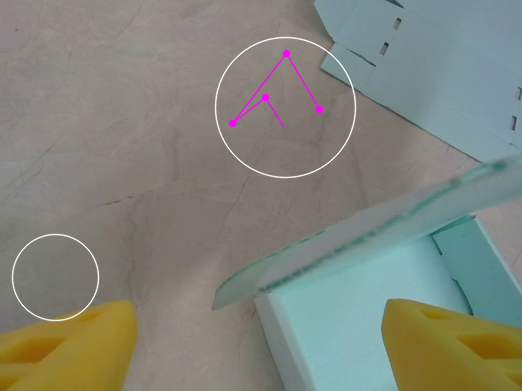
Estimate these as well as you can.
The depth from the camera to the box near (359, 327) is 209 millimeters.
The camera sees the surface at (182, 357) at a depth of 184 millimeters.
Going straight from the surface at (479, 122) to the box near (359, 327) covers 233 millimeters.
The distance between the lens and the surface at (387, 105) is 287 millimeters.
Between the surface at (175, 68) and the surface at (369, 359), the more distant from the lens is the surface at (175, 68).
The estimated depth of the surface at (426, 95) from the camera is 302 millimeters.
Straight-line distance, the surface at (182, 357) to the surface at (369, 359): 117 millimeters.
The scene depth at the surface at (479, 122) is 302 millimeters.
